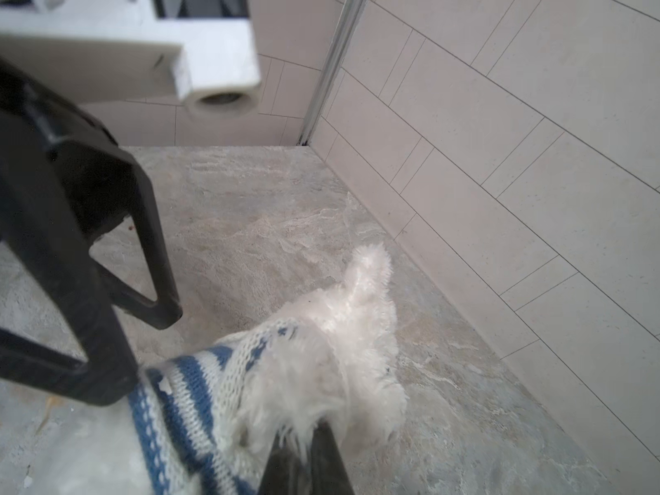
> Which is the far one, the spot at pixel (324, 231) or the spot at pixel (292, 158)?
spot at pixel (292, 158)
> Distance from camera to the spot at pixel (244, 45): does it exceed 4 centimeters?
Yes.
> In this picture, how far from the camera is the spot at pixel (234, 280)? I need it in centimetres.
41.7
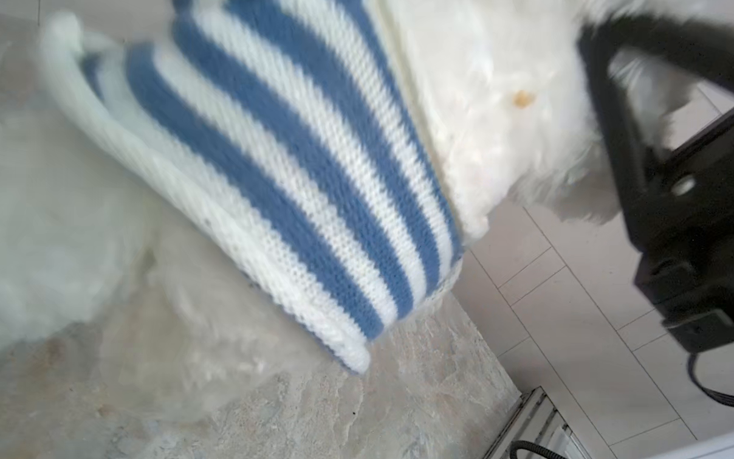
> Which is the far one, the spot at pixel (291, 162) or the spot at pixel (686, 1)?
spot at pixel (686, 1)
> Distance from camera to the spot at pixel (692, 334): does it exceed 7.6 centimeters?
Yes.
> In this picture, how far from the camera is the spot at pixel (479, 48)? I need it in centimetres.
12.5
